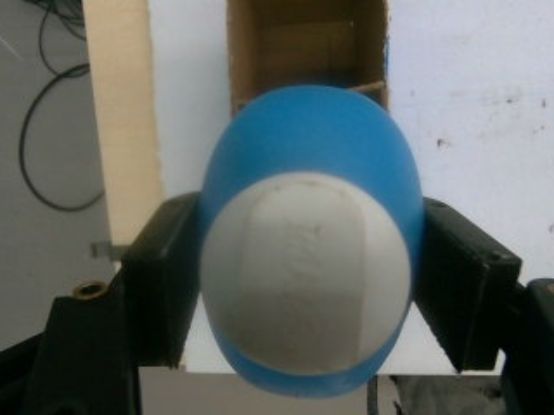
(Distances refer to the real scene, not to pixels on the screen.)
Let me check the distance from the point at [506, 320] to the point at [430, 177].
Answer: 345 millimeters
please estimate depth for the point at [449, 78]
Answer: 380 millimeters
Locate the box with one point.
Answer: [303, 44]
